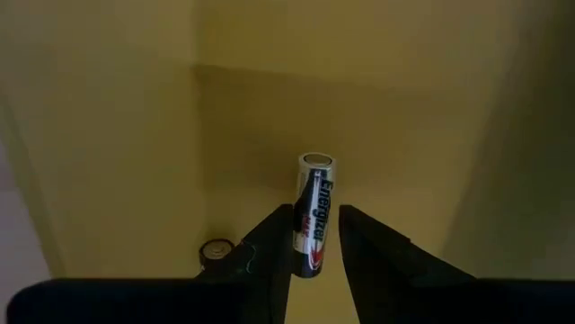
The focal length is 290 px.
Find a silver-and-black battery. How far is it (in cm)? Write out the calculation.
Pixel: (314, 184)
Edges: (304, 277), (318, 153)
Span in pixels = √((318 − 304)² + (277 − 153)²) = 125 px
Real span ≈ 4.3 cm
Distance from the camera = focal length × real span / span in pixels = 290 × 4.3 / 125 = 10.0 cm
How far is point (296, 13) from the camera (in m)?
0.09
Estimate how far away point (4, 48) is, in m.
0.08
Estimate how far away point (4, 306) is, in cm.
11.5
